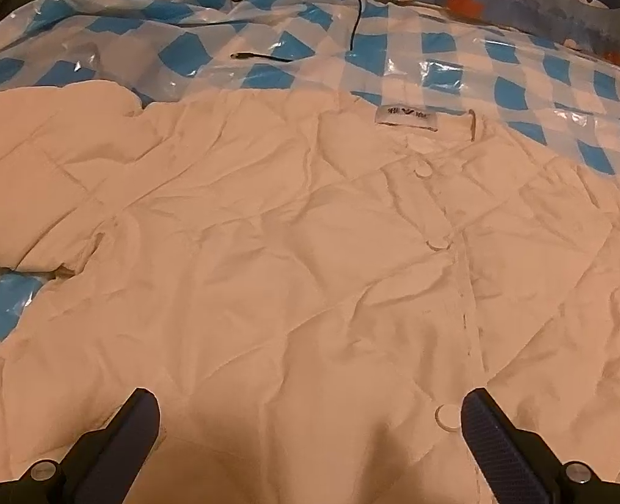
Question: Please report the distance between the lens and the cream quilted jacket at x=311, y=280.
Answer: 211 millimetres.

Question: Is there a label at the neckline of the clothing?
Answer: Yes, there is

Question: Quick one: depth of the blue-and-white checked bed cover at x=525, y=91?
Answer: 461 millimetres.

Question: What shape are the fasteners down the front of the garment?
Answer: Round

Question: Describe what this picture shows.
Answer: A pale, cream-looking quilted jacket lies spread out on a shiny blue-and-white checked cover, with two dark gripper fingers at the bottom edge.

